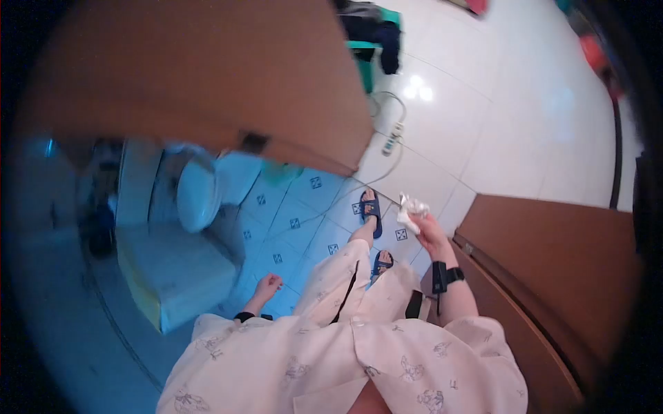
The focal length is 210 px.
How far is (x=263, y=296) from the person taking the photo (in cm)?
53.2

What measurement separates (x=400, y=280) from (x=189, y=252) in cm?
166.6

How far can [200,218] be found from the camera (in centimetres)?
122.0

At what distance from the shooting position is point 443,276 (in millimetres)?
384

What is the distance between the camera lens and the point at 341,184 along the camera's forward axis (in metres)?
1.218

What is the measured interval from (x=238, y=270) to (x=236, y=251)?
0.479 ft

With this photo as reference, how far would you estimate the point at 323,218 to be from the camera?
127.6 cm

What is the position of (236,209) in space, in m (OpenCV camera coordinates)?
(-0.657, 0.033, 1.460)

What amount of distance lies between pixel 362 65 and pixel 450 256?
0.969m

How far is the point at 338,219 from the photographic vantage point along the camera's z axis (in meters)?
1.247

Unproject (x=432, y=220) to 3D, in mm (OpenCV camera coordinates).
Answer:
(259, 36, 468)

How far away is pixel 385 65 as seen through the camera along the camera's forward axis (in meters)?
0.755

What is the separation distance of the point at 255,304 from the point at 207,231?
4.229ft

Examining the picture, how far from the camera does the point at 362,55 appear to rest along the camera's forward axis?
2.668ft

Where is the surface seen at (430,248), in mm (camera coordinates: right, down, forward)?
(256, 105, 467)

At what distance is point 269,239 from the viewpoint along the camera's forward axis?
4.548ft
